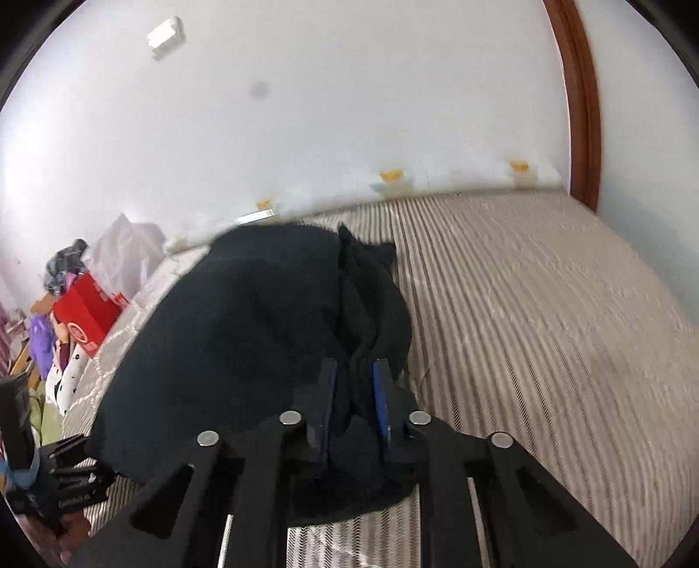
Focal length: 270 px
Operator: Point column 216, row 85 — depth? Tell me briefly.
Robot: Close to 14.1 inches.
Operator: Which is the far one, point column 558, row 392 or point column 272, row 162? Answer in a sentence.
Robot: That's point column 272, row 162.
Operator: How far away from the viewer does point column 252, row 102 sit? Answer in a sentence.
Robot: It's roughly 15.6 inches from the lens.
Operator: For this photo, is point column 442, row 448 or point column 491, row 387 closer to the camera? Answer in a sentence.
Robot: The nearer one is point column 442, row 448.
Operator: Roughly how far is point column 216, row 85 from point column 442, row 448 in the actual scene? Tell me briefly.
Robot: Best guess: 24.7 inches.
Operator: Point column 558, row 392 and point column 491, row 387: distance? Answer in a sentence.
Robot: It comes to 2.2 inches.
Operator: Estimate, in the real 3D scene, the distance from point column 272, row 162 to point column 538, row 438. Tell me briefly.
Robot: Around 22.4 inches.
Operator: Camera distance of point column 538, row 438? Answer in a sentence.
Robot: It's 4.9 inches away.
